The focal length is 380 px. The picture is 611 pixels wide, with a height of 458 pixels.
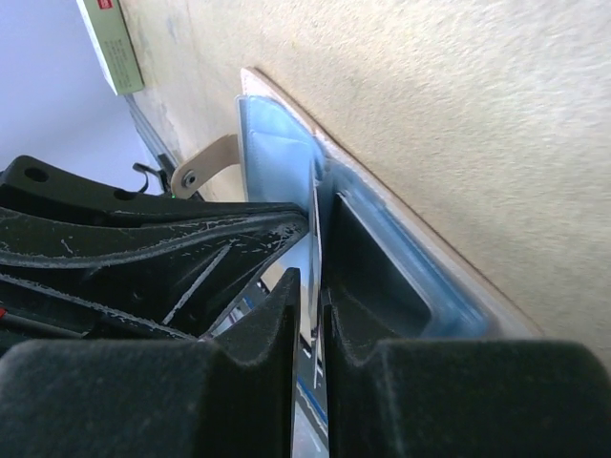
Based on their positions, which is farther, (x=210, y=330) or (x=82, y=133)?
(x=82, y=133)

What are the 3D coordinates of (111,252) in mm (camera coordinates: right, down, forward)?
(-75, 7, 140)

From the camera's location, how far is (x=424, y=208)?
11.1cm

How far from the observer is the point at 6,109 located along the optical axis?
54.1cm

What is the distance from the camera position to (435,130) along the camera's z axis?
96 millimetres

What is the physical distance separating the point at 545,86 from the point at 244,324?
0.079 m

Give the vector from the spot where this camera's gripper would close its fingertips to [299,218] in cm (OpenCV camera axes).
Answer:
(-0.4, -2.3, 1.7)

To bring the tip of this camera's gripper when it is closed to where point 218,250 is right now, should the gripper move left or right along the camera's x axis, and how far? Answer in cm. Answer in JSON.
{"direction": "left", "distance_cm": 3.9}

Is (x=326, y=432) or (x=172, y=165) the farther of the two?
(x=172, y=165)

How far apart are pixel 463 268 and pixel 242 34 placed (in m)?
0.140

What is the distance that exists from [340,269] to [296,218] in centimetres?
3.2

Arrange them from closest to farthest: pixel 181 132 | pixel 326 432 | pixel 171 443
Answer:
pixel 171 443 → pixel 326 432 → pixel 181 132

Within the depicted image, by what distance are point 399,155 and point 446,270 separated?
3.7cm

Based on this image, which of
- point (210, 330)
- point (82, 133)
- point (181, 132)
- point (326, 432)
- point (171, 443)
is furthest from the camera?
point (82, 133)

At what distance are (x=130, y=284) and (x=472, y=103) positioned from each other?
14.6 cm

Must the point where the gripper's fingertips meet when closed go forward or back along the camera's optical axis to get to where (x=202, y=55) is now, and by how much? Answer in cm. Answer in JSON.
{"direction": "forward", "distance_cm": 7.8}

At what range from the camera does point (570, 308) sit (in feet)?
0.270

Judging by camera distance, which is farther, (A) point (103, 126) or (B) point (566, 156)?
(A) point (103, 126)

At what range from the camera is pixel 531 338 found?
0.310 feet

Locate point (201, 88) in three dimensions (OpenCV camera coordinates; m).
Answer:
(-0.076, -0.100, 0.256)

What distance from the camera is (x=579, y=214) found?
0.239 feet

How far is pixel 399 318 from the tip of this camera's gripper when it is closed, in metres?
0.041

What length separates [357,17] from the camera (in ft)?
0.341

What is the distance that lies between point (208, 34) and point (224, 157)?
0.228ft

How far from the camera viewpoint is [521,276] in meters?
0.090

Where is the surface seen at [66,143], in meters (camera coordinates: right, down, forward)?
(-0.407, -0.150, 0.613)

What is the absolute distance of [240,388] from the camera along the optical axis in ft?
0.154
